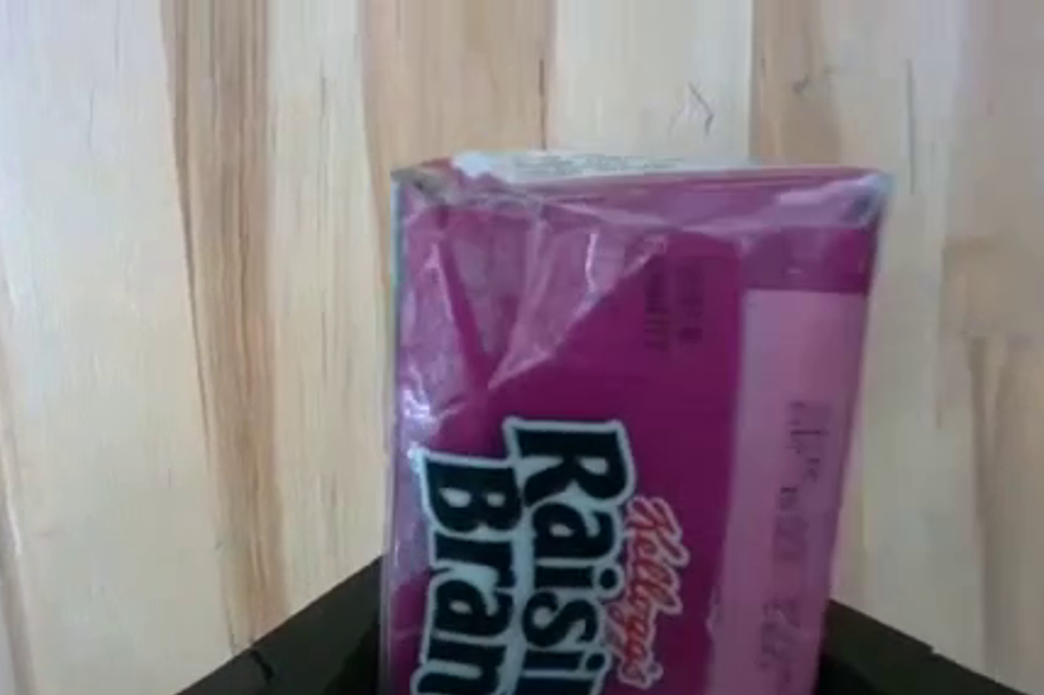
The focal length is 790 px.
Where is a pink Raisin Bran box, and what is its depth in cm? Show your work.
Location: (630, 293)
Opposite edges: (391, 512), (834, 523)
Size in pixels = sqrt((834 - 391)^2 + (523 - 512)^2) = 443 px
Actual size: about 3.9 cm
Distance from the camera = focal length * actual size / size in pixels = 790 * 3.9 / 443 = 7.0 cm
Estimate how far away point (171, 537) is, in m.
0.198
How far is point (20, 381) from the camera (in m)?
0.189
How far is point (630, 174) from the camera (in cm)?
6.7
